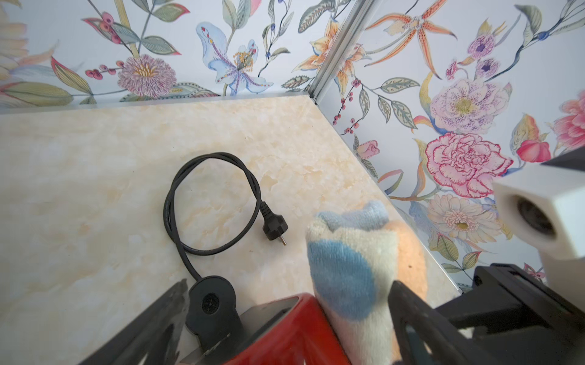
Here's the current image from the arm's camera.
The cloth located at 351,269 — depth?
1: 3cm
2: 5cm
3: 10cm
3
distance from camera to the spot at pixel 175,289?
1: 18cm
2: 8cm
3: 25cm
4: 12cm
2
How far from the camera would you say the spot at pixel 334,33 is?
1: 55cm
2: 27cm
1
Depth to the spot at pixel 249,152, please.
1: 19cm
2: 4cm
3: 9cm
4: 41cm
4
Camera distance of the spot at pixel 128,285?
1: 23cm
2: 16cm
1
